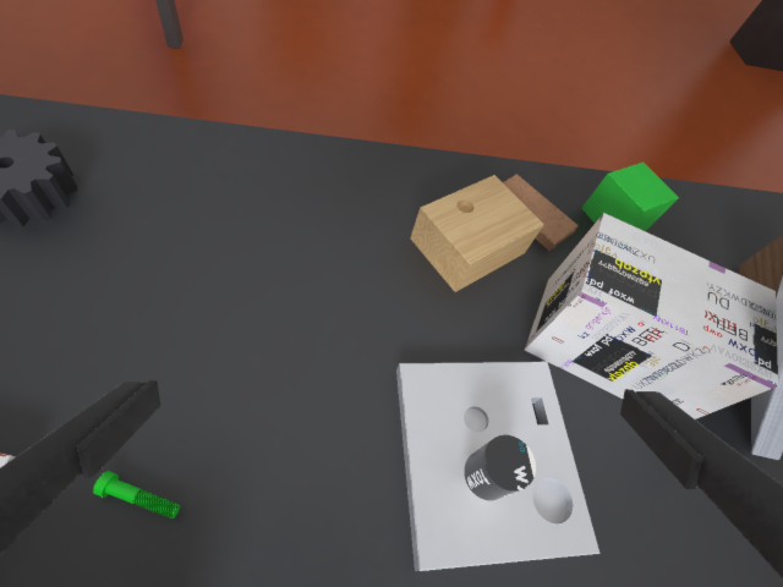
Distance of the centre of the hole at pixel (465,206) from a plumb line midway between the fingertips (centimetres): 16.8 centimetres
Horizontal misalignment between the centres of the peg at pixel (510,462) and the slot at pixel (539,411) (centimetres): 4.5 centimetres
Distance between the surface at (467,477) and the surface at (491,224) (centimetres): 14.1 centimetres
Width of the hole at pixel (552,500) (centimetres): 2.0 centimetres
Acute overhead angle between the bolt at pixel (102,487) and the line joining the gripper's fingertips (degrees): 17 deg
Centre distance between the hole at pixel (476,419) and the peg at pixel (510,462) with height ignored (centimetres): 2.6 centimetres
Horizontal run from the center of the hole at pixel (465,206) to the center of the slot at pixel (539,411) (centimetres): 12.2 centimetres
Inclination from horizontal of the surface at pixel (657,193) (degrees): 0 deg
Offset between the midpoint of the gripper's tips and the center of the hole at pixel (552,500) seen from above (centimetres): 9.6 centimetres
